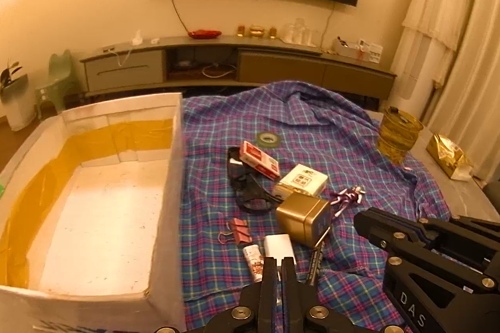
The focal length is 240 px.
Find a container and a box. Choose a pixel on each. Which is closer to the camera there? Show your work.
Container: at (399, 131), depth ≈ 41.1 cm
Box: at (303, 179), depth ≈ 36.0 cm
Comparison: 36.0 < 41.1
Closer: box
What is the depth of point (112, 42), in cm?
123.9
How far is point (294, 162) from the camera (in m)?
0.413
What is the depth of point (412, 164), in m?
0.476
